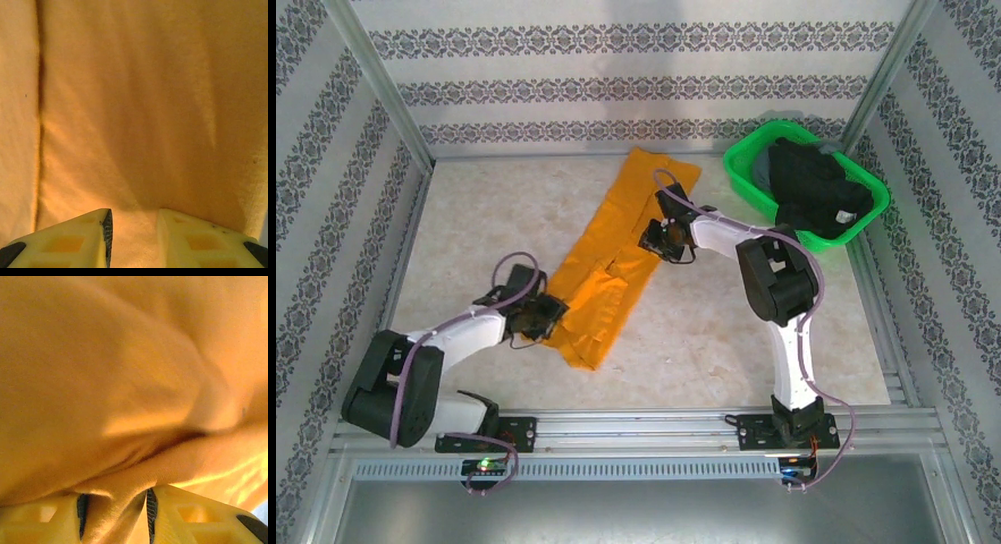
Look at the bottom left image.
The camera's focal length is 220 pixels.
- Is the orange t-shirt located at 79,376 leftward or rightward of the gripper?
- Left for the orange t-shirt located at 79,376.
